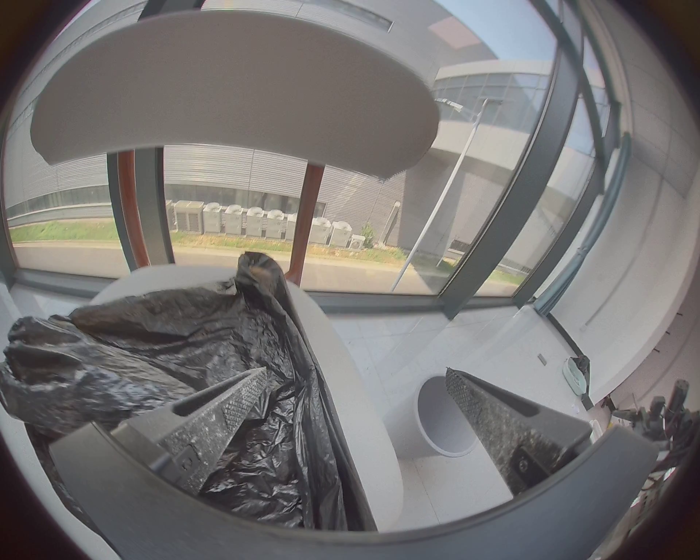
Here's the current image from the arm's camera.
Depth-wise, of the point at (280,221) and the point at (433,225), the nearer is the point at (280,221).
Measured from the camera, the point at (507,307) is 165.4 cm away.
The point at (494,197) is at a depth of 77.5 cm.
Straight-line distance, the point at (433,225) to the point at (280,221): 64.2 cm.
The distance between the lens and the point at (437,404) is 50.6 cm.
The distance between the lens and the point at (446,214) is 77.2 cm.
